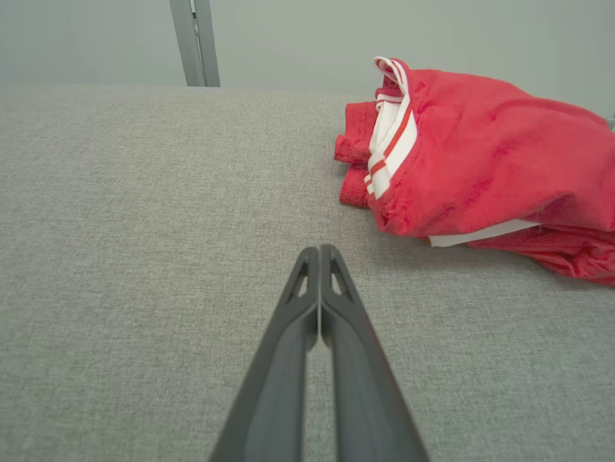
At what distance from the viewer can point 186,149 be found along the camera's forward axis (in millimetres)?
263

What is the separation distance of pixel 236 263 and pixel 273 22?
62.0 cm

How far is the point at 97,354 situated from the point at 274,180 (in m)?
0.152

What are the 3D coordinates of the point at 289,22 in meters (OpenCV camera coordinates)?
(-0.034, -0.415, 0.625)

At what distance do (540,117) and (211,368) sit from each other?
24.0 cm

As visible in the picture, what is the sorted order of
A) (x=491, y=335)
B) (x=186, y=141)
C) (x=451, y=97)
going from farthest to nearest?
(x=186, y=141) → (x=451, y=97) → (x=491, y=335)

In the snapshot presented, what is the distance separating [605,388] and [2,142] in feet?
1.482

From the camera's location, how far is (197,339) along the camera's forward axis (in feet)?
0.504

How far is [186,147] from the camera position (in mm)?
264

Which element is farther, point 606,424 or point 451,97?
point 451,97

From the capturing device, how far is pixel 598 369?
153 mm

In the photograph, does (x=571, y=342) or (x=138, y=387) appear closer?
(x=138, y=387)

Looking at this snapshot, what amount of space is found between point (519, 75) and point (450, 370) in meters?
0.779

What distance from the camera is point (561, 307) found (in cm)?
17.6

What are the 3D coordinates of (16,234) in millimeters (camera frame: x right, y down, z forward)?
(-178, 2, 189)

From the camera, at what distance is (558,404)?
0.141 metres

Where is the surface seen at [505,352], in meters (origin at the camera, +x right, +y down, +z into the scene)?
(0.099, 0.061, 0.156)

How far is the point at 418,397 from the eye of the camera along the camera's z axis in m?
0.141

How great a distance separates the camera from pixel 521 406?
140mm

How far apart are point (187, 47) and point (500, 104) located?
0.654m

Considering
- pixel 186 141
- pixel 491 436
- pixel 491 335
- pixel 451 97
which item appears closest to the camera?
pixel 491 436

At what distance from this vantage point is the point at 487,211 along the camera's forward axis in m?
0.162

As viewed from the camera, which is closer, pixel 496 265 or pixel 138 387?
pixel 138 387
